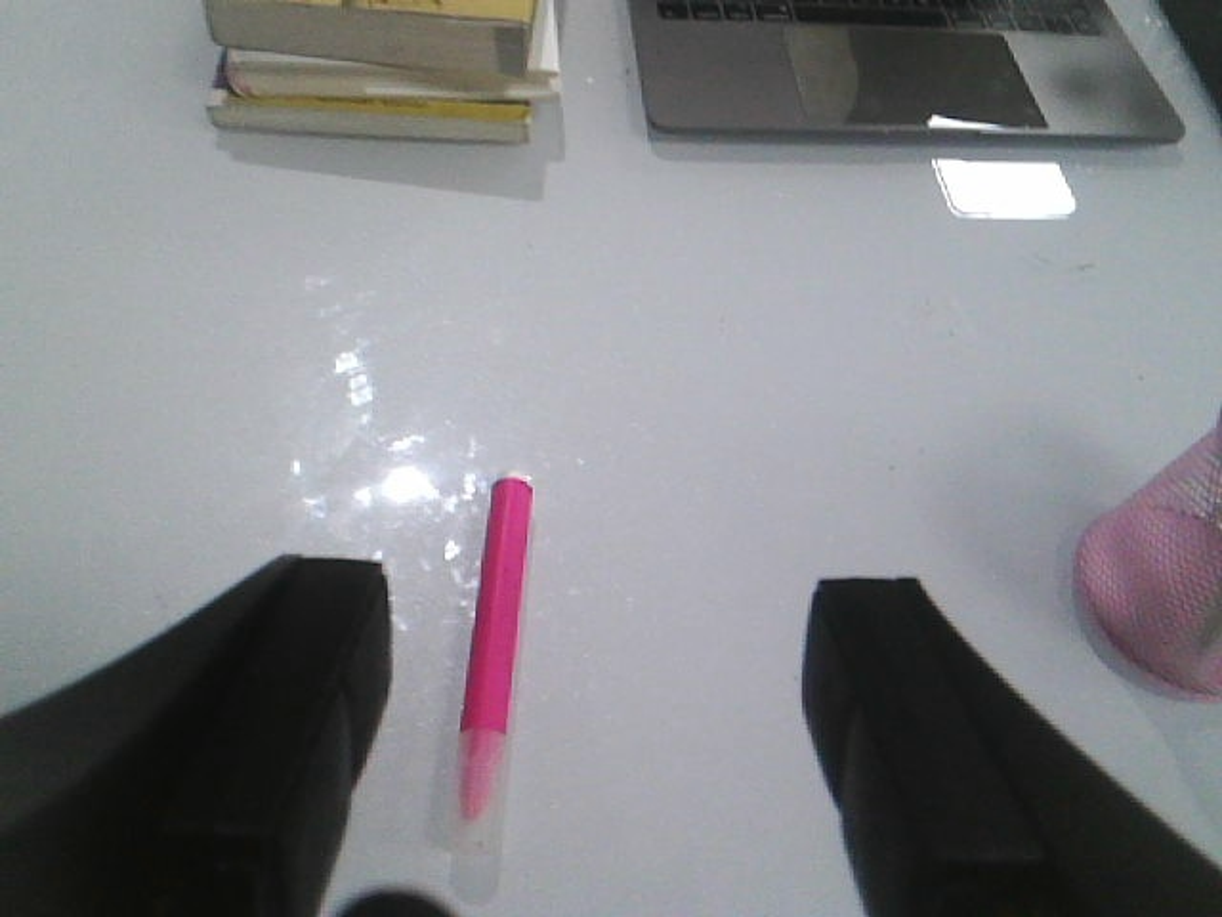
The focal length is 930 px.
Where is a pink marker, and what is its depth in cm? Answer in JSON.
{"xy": [503, 568], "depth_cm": 33.2}
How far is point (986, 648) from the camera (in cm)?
35.1
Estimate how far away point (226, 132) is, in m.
0.457
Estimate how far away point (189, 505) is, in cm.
34.9
